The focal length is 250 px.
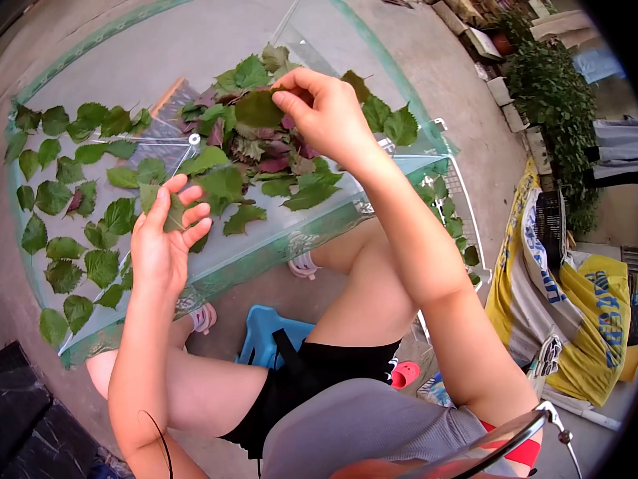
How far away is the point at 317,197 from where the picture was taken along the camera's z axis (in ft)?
1.076

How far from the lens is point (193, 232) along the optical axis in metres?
0.247

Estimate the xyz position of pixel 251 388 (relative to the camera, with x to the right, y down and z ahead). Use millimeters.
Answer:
(-121, 287, 392)

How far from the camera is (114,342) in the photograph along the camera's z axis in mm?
215

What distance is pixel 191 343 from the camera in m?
0.677

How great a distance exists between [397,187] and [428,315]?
0.610 feet

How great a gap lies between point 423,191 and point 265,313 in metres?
0.613

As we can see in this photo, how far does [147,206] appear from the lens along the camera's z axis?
0.217m

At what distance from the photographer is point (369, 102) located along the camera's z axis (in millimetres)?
382

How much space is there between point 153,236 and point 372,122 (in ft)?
1.259

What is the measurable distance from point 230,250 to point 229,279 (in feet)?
0.115

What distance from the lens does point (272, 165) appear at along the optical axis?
40.9 cm

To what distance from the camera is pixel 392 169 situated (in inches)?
8.76

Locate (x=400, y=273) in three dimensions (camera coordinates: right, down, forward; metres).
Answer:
(0.114, 0.046, 0.326)

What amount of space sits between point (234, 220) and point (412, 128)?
0.325 m

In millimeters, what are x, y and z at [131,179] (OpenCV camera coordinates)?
(-378, -126, 378)

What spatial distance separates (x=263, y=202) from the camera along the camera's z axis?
0.358m

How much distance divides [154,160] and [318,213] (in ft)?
1.217
